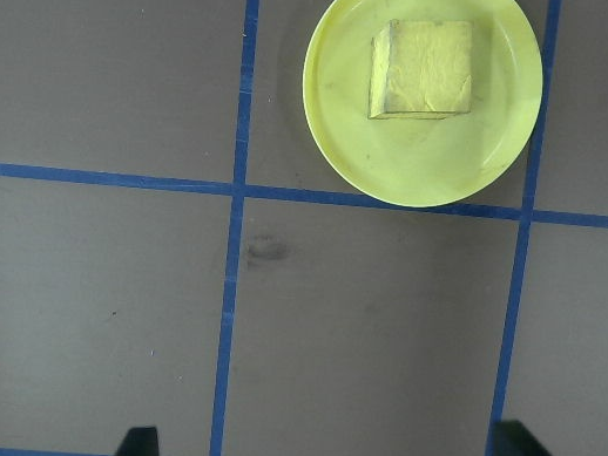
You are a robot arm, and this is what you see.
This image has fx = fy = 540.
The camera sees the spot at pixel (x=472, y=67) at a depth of 17 in.
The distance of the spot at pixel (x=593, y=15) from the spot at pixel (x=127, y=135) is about 15 in.
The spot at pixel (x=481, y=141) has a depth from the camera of 17 in.
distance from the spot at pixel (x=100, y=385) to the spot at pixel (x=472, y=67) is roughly 16 in
